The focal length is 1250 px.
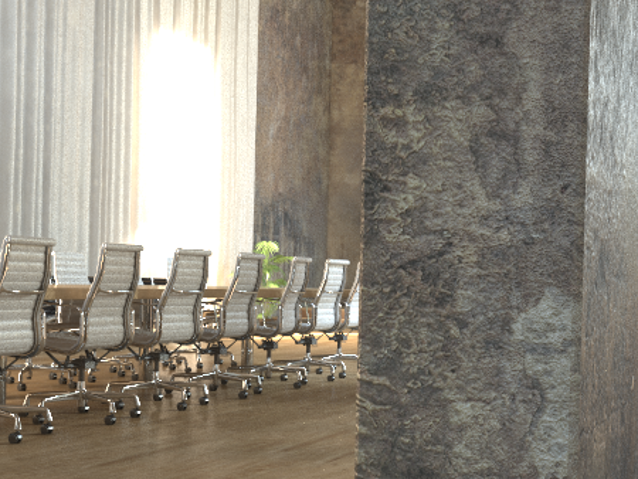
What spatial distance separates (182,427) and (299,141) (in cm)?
1719

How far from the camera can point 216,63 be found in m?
20.2

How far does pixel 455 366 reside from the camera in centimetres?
240

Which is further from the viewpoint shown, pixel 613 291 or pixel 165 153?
pixel 165 153

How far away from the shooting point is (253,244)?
21.9 metres

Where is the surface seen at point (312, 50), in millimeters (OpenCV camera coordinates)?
(-102, -3647, 24496)

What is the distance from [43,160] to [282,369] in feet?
23.0

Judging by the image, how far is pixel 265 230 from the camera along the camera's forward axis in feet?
73.7

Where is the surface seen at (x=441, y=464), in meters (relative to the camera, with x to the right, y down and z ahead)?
(0.24, 0.44, 2.40)

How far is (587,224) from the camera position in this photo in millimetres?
2366

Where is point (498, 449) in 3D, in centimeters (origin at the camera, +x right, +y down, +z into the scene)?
(35, 41, 236)

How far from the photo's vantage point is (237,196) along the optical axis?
20962 mm

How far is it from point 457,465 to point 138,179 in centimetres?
1570

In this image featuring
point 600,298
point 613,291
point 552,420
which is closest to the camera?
point 552,420

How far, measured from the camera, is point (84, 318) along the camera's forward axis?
705 cm

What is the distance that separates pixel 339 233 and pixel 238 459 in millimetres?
19659

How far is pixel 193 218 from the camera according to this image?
765 inches

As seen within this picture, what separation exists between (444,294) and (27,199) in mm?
13478

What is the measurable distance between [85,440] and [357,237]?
756 inches

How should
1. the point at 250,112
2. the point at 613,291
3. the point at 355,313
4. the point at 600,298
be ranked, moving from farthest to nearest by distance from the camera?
1. the point at 250,112
2. the point at 355,313
3. the point at 613,291
4. the point at 600,298

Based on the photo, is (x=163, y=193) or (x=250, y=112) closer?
(x=163, y=193)

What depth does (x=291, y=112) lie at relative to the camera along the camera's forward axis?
2352 centimetres

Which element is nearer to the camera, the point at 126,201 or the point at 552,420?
the point at 552,420
